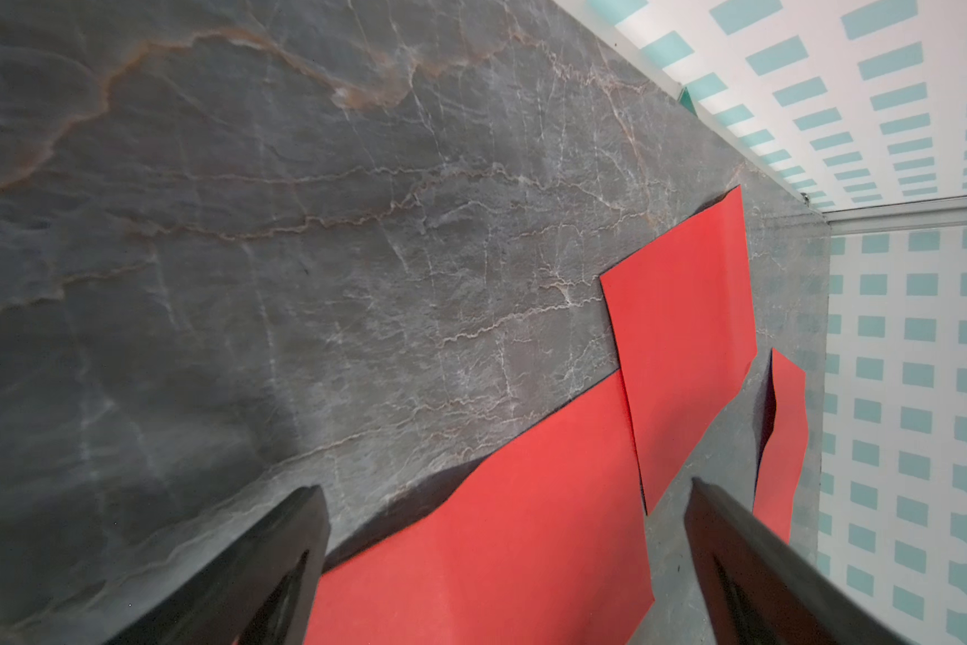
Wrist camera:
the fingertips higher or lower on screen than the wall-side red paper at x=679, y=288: Lower.
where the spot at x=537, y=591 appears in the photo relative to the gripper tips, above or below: Below.
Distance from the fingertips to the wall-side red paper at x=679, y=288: 20cm.
